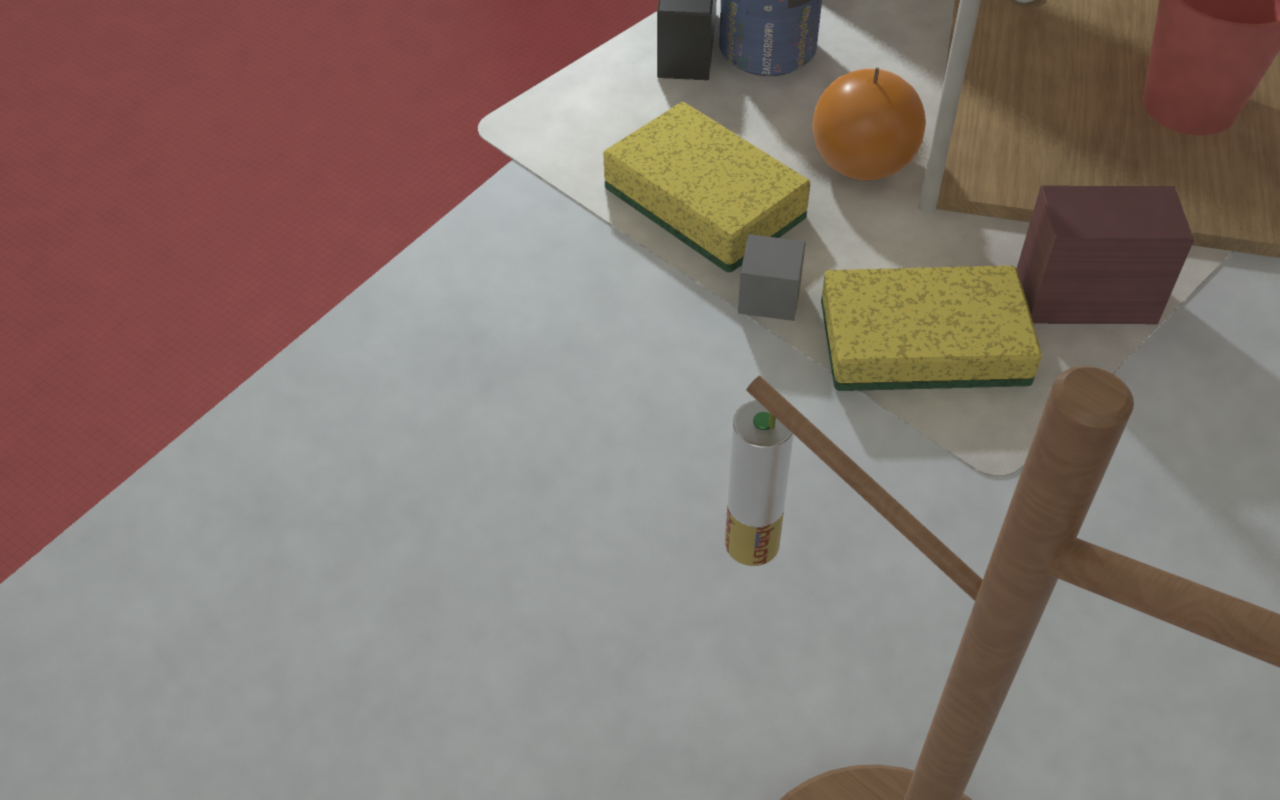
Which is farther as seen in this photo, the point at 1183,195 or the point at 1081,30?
the point at 1081,30

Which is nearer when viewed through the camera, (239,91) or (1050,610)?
(1050,610)

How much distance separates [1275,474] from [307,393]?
53.0 centimetres

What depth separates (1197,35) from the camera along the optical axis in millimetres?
793

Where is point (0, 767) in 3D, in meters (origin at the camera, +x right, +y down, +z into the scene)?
(-0.293, 0.169, 0.598)

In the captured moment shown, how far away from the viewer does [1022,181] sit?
2.712ft

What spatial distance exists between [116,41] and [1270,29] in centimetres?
219.3

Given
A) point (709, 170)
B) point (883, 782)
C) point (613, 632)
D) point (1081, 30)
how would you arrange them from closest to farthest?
point (883, 782), point (613, 632), point (709, 170), point (1081, 30)

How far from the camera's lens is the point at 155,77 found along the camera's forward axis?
7.774ft

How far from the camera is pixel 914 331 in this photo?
0.72 meters

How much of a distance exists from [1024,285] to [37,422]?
1.54 m

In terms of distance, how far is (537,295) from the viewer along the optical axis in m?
0.79

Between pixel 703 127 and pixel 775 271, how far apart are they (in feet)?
0.45

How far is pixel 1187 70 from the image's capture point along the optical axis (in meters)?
0.82

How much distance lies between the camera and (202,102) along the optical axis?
2.32 m

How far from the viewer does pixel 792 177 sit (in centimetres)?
80.1

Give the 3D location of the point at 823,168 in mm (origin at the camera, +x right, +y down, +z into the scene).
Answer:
(120, -151, 853)
